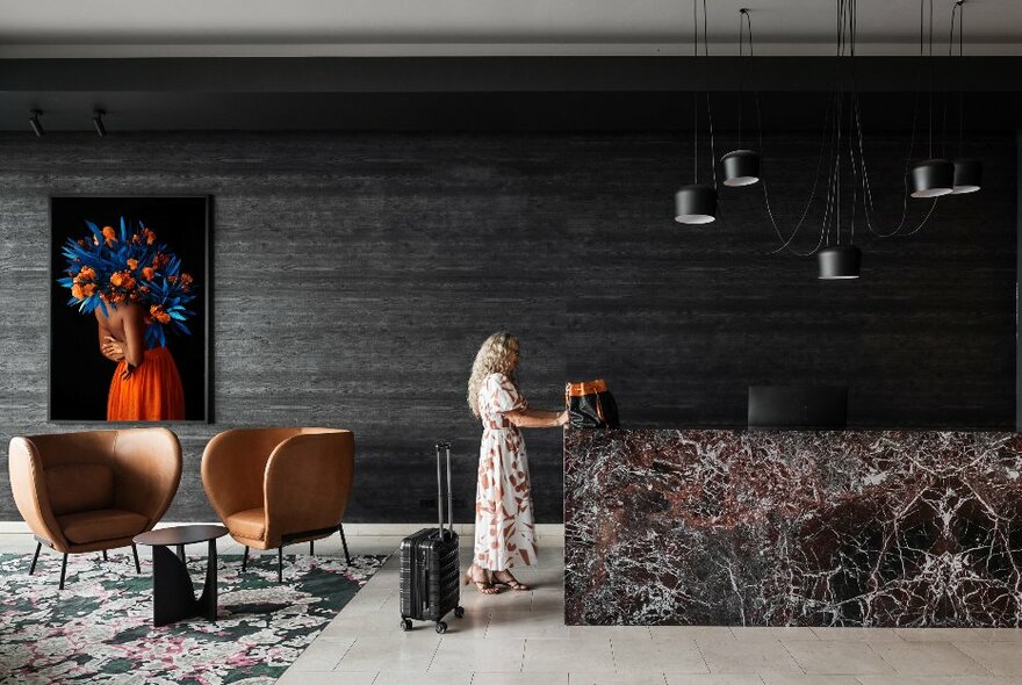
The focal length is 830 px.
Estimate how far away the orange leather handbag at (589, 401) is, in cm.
457.8
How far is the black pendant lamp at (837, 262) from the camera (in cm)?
494.1
